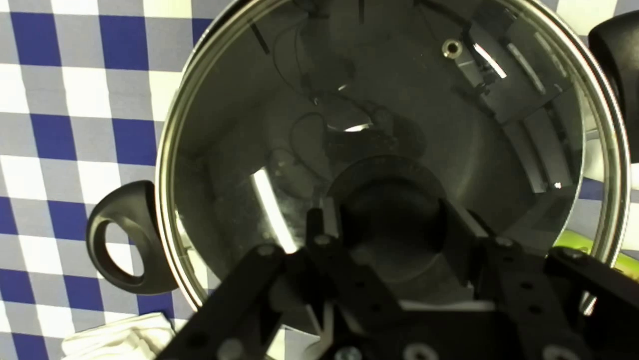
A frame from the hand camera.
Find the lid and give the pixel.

x=239, y=150

